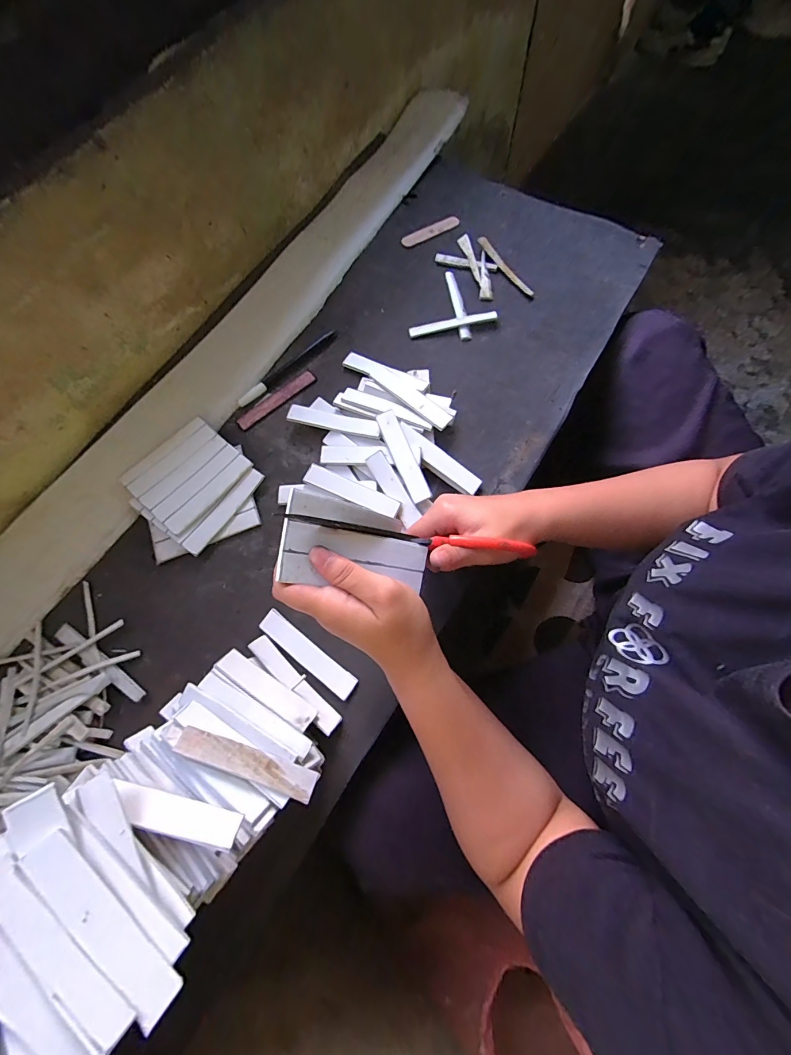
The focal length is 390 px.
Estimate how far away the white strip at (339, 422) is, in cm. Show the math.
Edges: (287, 412), (379, 432)
Real size ≈ 10.5 cm
Size in the image = √((379 - 287)² + (432 - 412)²) = 94 px
Distance = focal length · real size / size in the image = 390 · 10.5 / 94 = 43.6 cm
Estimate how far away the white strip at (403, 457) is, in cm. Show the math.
Edges: (383, 412), (423, 502)
Real size ≈ 10.2 cm
Size in the image = √((423 - 383)² + (502 - 412)²) = 98 px
Distance = focal length · real size / size in the image = 390 · 10.2 / 98 = 40.6 cm
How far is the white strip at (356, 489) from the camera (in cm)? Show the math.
Edges: (306, 471), (400, 512)
Real size ≈ 10.6 cm
Size in the image = √((400 - 306)² + (512 - 471)²) = 103 px
Distance = focal length · real size / size in the image = 390 · 10.6 / 103 = 40.1 cm
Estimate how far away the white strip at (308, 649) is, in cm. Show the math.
Edges: (264, 618), (351, 692)
Real size ≈ 10.8 cm
Size in the image = √((351 - 264)² + (692 - 618)²) = 114 px
Distance = focal length · real size / size in the image = 390 · 10.8 / 114 = 36.9 cm
